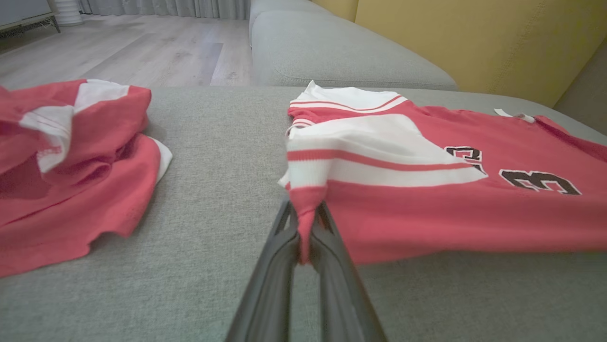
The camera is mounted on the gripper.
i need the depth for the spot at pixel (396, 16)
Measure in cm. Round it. 100 centimetres
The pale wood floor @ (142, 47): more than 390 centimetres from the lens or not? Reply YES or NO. NO
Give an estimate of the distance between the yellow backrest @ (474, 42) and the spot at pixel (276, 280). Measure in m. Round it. 0.88 metres
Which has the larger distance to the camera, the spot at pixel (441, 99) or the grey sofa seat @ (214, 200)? the spot at pixel (441, 99)
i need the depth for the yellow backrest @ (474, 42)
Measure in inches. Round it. 25 inches
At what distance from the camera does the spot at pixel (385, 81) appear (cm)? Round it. 59 centimetres
